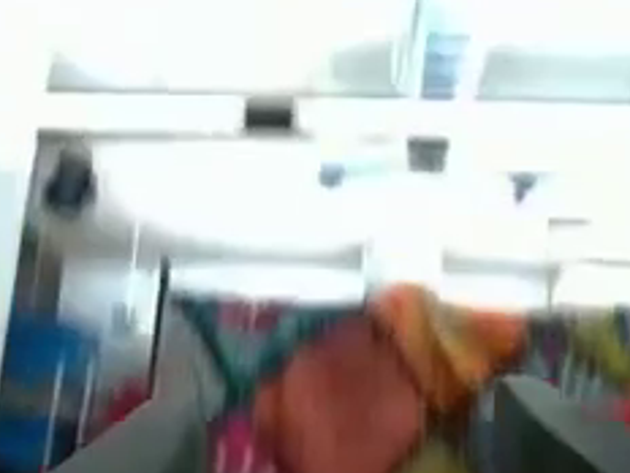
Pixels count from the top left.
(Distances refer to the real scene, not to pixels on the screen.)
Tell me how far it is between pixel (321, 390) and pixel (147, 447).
1431 mm.
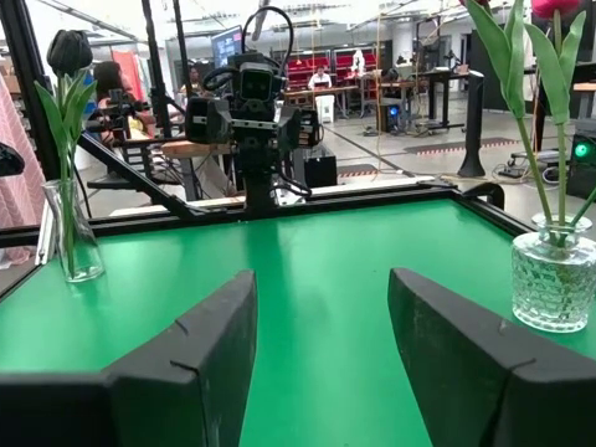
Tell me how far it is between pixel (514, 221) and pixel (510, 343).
636 mm.
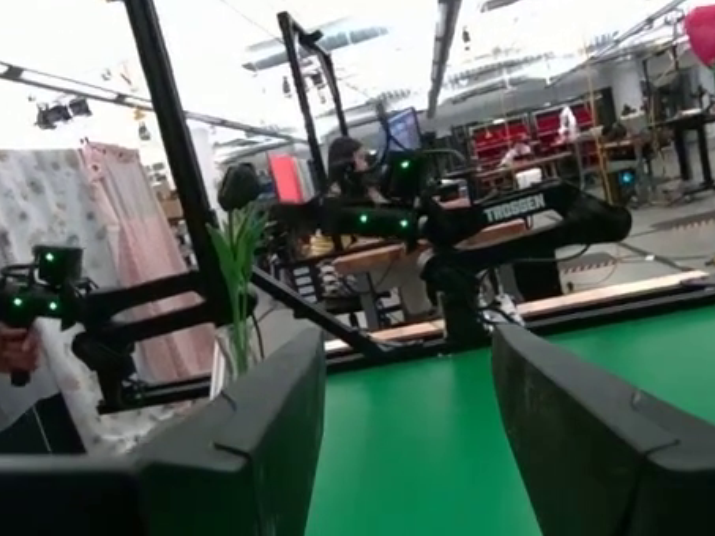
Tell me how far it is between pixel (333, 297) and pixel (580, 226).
1893 mm.
